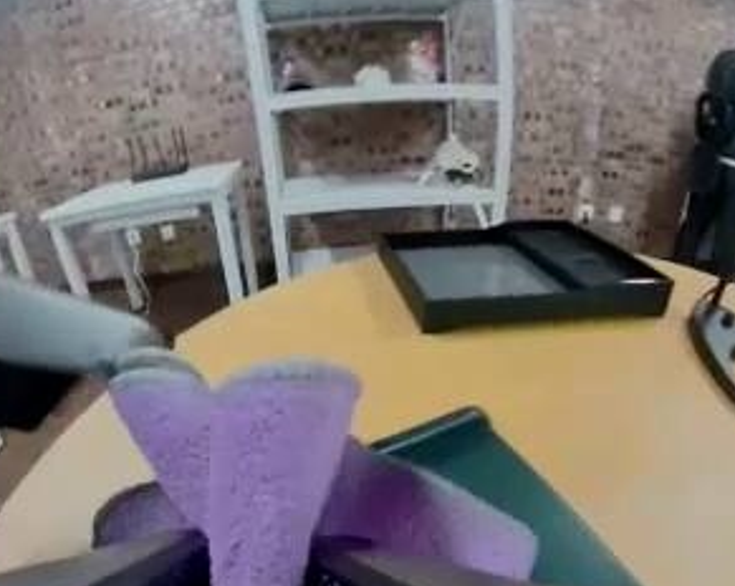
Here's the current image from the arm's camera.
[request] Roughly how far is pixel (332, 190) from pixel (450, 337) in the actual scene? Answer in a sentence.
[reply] A string stretched from pixel (332, 190) to pixel (450, 337) would measure 1.5 meters.
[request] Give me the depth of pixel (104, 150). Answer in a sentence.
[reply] In camera coordinates, pixel (104, 150) has a depth of 2.0 meters.
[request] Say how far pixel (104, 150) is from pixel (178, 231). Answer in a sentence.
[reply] The estimated distance from pixel (178, 231) to pixel (104, 150) is 0.7 meters.
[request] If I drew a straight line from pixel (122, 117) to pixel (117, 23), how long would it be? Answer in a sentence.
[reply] Between pixel (122, 117) and pixel (117, 23), the distance is 0.6 meters.
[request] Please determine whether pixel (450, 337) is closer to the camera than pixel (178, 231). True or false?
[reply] true
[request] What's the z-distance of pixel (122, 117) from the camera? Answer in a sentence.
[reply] The distance between the lens and pixel (122, 117) is 2.0 meters.
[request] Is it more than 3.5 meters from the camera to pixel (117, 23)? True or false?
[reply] false
